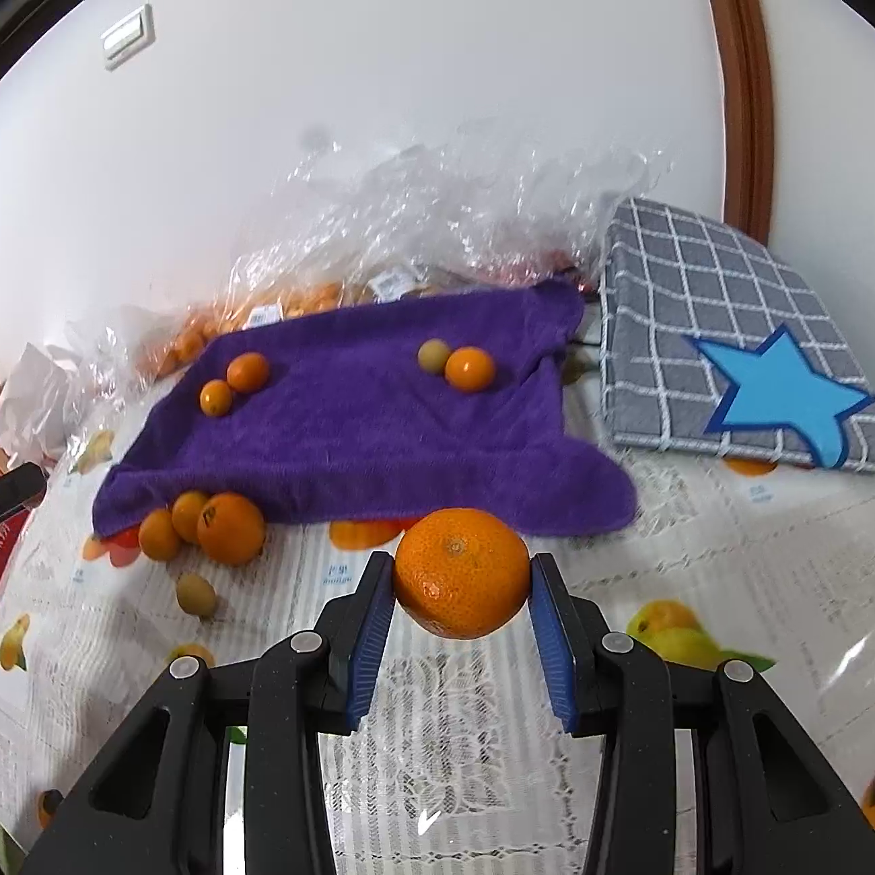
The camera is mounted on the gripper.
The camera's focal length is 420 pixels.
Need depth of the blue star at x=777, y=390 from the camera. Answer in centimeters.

22.8 cm.

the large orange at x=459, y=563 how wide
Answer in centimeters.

3.6 cm.

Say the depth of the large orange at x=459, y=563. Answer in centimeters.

10.5 cm.

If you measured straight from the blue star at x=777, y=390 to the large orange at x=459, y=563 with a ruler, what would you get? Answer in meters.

0.265 m.

